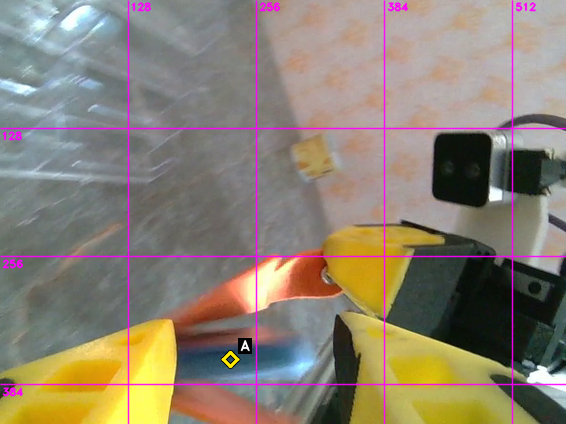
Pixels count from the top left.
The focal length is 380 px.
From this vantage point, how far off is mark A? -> about 108 millimeters
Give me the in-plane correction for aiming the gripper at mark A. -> 8 millimeters to the left, 18 millimeters down
